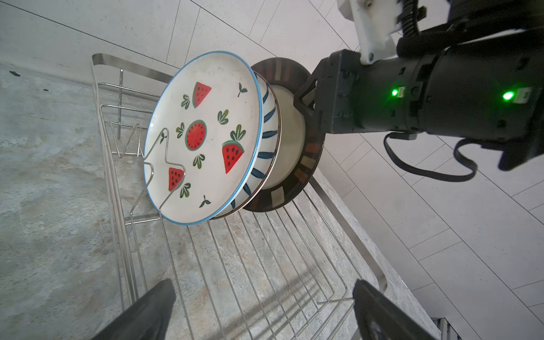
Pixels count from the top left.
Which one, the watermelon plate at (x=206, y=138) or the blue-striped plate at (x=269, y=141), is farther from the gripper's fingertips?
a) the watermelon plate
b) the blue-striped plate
a
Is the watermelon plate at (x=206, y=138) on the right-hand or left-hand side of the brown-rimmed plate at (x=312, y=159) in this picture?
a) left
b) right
a
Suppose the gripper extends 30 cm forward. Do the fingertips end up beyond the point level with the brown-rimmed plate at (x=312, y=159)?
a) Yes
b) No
a
